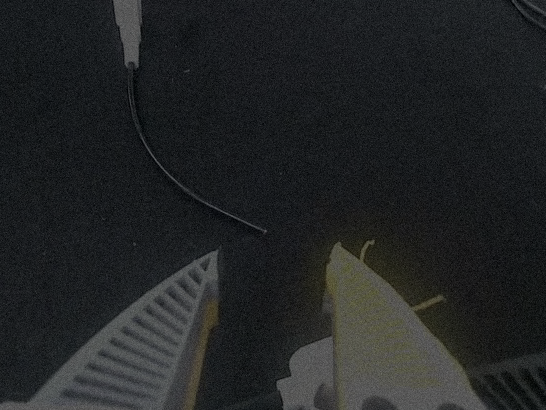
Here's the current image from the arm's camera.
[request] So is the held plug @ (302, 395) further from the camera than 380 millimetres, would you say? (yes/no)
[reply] No
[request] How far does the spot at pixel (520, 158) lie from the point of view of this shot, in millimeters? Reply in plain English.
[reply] I'd estimate 273 millimetres.
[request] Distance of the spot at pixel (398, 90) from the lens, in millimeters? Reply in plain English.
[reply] Close to 291 millimetres.
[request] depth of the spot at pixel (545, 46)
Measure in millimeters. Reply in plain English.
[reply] Approximately 347 millimetres.
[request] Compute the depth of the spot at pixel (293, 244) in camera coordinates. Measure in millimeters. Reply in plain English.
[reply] The camera is 215 millimetres from the spot at pixel (293, 244).
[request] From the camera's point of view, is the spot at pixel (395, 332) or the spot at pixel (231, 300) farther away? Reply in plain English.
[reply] The spot at pixel (231, 300).
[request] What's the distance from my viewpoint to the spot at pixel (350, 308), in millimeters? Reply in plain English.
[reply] 107 millimetres.
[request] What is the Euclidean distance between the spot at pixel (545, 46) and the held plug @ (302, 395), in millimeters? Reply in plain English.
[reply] 328 millimetres or so.
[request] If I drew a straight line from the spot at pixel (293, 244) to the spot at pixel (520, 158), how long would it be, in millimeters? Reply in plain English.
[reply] Just about 158 millimetres.
